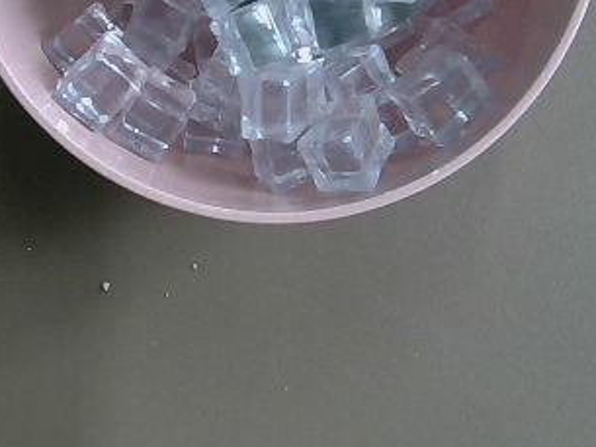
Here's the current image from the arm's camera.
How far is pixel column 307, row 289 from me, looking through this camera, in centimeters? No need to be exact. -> 37 centimeters
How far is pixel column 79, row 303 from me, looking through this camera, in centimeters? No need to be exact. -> 36 centimeters
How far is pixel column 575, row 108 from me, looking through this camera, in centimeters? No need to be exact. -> 38 centimeters
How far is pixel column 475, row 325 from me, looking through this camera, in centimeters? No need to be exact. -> 38 centimeters
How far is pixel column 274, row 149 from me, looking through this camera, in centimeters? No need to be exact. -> 30 centimeters
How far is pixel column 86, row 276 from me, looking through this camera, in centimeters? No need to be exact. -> 36 centimeters
